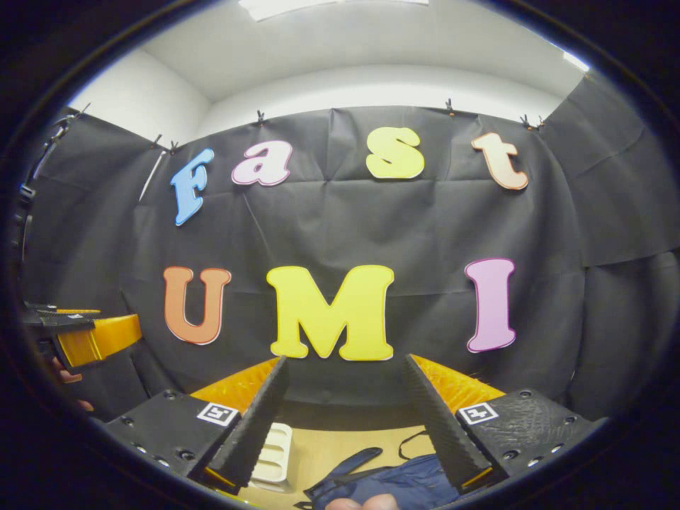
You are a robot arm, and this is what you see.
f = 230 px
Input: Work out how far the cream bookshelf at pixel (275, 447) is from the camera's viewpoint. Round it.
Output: ~32 cm
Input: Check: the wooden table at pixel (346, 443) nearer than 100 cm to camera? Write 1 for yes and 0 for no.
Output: 1
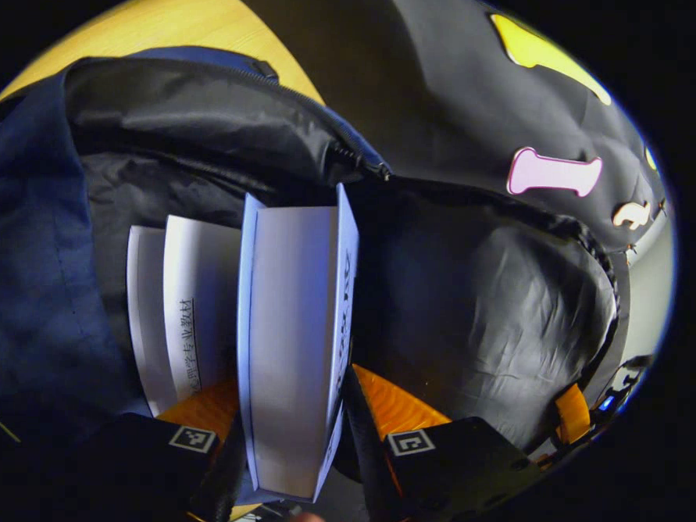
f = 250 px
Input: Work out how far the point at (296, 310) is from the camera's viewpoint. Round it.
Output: ~7 cm
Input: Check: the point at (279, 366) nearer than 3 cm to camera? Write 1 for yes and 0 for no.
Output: 0
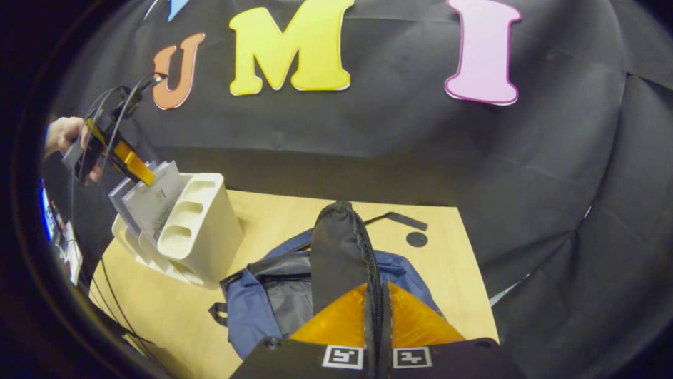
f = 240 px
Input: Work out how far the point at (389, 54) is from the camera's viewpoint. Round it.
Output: ~43 cm
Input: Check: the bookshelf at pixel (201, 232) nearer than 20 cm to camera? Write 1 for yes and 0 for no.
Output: 0
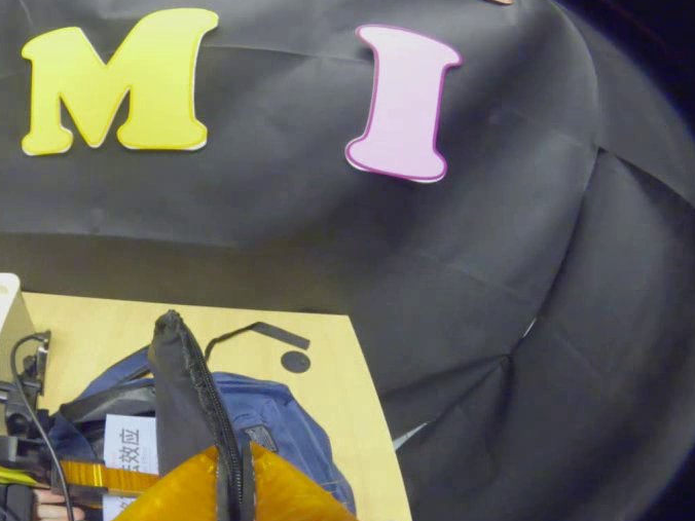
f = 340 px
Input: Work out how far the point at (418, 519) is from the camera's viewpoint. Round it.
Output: ~73 cm
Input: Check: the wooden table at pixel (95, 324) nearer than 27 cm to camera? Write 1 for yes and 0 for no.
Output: 0
